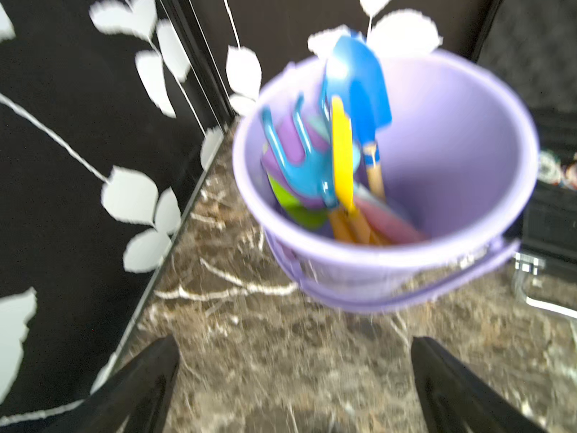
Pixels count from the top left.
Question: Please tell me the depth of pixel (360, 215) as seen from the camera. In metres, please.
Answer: 0.256 metres

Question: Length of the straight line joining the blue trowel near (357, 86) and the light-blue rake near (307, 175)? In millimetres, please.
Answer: 97 millimetres

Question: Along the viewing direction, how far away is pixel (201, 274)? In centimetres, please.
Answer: 34.2 centimetres

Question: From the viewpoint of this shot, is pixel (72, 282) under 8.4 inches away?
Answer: no

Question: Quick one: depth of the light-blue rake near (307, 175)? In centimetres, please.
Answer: 23.4 centimetres

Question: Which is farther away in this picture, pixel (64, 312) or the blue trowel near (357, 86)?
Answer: pixel (64, 312)

